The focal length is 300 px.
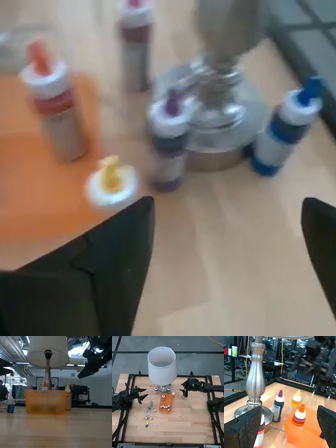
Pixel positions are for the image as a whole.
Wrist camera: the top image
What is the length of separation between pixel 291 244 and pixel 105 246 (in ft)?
0.809

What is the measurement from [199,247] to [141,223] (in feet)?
0.605

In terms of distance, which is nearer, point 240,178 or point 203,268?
point 203,268

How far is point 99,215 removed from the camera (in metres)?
0.200

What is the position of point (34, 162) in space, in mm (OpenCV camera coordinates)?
(-127, -5, 304)

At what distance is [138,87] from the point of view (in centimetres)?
35.0

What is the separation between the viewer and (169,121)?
0.708 ft

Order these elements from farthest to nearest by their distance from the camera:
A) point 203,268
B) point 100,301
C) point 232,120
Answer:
point 232,120 → point 203,268 → point 100,301

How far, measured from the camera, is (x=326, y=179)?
0.312 m

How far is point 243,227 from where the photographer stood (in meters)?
0.281

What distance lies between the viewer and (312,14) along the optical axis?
196.8cm

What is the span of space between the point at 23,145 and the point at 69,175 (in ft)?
0.191

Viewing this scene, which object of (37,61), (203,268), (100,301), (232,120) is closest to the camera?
(100,301)

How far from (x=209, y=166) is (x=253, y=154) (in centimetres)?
4.7

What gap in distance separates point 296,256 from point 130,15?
271 millimetres

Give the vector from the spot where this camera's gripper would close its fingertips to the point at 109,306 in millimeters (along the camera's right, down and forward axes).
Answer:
(-36, 16, -30)

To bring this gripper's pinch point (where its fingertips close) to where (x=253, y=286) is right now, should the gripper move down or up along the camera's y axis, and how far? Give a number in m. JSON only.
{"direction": "down", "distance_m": 0.083}

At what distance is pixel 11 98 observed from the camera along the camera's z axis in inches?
11.35

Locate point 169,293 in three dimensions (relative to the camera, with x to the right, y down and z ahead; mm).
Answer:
(2, 103, 247)

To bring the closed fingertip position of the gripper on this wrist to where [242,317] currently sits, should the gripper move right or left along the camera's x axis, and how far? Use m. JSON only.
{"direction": "right", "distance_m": 0.040}

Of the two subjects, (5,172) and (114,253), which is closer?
(114,253)

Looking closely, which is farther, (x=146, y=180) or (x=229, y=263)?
(x=146, y=180)

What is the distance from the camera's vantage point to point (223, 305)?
244mm

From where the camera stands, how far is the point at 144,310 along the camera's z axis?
0.784ft

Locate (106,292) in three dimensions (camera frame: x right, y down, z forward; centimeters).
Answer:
(-1.5, 3.0, 7.5)

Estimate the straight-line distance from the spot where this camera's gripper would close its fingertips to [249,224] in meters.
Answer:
0.187

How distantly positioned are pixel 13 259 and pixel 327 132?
0.349m
